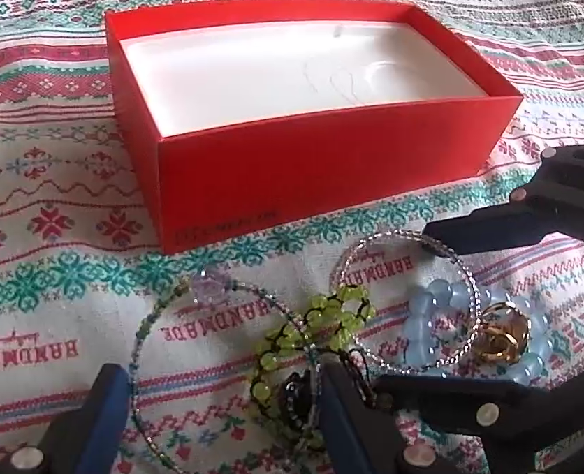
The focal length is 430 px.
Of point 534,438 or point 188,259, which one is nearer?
point 534,438

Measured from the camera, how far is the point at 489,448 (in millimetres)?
104

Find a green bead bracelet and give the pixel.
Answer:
[330,315]

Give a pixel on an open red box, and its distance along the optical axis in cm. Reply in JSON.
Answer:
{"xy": [334, 172], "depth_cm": 16.5}

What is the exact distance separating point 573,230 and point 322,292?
102mm

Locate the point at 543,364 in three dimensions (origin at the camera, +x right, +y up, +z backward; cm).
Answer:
(11.8, -5.4, -16.6)

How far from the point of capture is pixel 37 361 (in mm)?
114

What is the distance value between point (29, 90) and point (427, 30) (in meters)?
0.224

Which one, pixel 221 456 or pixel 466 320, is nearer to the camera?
pixel 221 456

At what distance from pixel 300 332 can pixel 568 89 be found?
403 mm

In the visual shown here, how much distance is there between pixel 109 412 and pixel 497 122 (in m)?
0.205

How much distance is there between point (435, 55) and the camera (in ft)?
0.727

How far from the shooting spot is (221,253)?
0.162 meters

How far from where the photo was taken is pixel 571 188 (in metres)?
0.141

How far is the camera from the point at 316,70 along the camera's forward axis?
0.191 meters

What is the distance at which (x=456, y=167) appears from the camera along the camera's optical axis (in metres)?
0.208

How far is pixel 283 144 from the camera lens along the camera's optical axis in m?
0.139

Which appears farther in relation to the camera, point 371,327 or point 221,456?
point 371,327

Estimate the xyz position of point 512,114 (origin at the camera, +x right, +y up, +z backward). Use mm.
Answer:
(113, 63, -192)

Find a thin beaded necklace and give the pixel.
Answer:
(144,315)
